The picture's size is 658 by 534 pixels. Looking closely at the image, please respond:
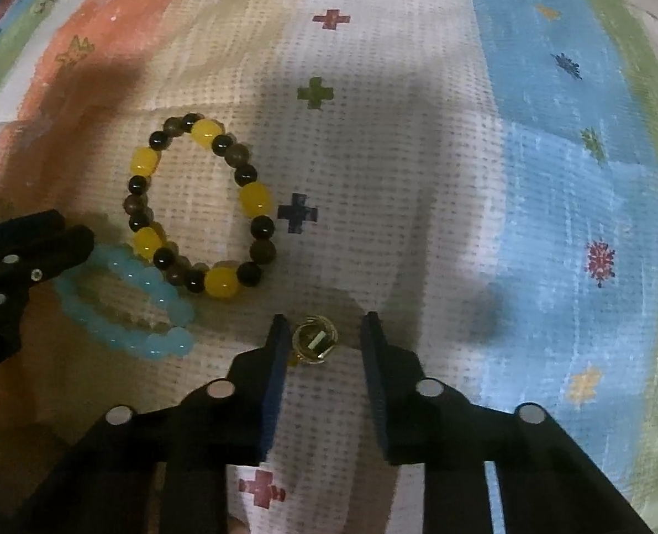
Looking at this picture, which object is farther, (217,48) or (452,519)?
(217,48)

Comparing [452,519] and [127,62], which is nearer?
[452,519]

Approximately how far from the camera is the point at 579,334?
117 millimetres

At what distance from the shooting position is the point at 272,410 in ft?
0.268

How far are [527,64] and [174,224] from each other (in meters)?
0.198

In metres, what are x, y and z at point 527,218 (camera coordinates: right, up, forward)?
(0.083, 0.019, 0.124)

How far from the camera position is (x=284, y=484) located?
0.115m

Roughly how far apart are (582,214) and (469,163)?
0.062 meters

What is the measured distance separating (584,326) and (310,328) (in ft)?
0.391

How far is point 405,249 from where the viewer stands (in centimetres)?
12.7

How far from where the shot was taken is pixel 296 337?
0.407 feet

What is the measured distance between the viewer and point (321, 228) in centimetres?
13.0

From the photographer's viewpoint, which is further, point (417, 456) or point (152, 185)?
point (152, 185)

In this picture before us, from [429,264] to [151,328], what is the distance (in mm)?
116

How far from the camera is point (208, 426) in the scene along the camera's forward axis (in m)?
0.068

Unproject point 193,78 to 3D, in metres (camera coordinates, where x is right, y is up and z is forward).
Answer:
(-0.071, 0.097, 0.147)

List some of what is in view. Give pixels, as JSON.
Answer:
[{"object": "yellow-and-dark bead bracelet", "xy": [199, 207]}, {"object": "small gold ring", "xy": [313, 340]}]

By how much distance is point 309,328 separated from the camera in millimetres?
125
